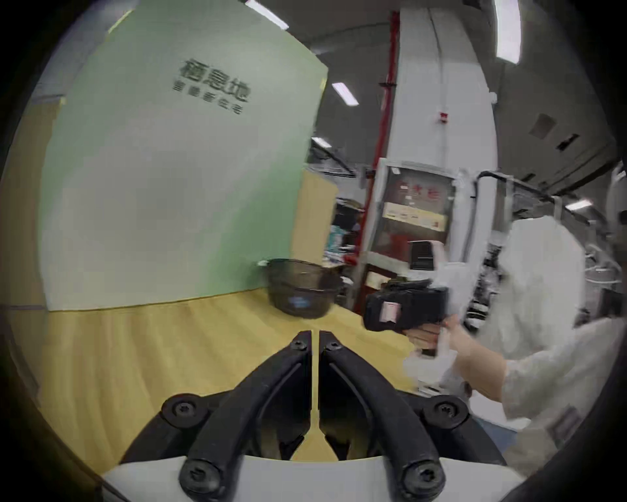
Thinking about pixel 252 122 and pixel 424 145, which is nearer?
pixel 252 122

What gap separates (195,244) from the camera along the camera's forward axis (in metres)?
0.59

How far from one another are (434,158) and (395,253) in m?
0.93

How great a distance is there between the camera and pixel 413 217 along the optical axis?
1214 mm

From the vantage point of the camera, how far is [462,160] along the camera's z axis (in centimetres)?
110.7

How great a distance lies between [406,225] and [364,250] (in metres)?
0.38

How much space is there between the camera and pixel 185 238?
55.1 cm

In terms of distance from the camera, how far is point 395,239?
4.255ft

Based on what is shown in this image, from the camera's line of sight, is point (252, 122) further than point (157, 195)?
Yes

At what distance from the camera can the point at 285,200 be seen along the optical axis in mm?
878

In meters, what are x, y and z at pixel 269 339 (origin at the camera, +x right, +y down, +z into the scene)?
(-0.139, 0.280, 0.538)

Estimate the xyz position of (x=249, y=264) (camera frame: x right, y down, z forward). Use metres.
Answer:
(-0.292, 0.057, 0.803)

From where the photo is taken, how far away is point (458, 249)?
1.18 metres

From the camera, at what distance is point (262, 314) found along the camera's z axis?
67.1 centimetres

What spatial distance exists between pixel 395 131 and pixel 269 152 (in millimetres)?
1400

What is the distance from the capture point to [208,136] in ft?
1.68

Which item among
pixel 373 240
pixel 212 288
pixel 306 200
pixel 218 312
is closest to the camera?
pixel 218 312

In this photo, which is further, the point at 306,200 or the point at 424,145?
the point at 424,145

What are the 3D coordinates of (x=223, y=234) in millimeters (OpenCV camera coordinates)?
(-354, -68, 670)

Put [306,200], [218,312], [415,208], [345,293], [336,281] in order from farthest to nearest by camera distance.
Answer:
[345,293] → [415,208] → [306,200] → [336,281] → [218,312]

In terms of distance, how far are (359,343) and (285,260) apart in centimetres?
53.5

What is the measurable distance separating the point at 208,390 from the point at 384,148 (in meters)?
2.04

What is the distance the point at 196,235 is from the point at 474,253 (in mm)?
1776
